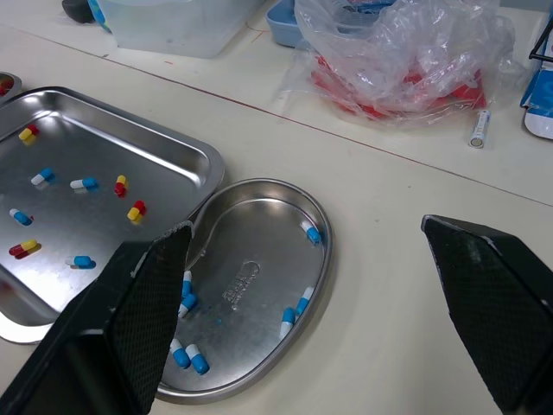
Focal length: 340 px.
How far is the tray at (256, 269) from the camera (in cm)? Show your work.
True span ≈ 16.4 cm
Opposite edges: (229, 395), (277, 180)
Span in the image = √((277 - 229)² + (395 - 180)²) = 220 px
Distance = focal length · true span / span in the image = 340 · 16.4 / 220 = 25.3 cm
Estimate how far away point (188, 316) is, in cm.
23.4
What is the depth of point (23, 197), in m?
0.325
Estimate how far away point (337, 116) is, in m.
0.371
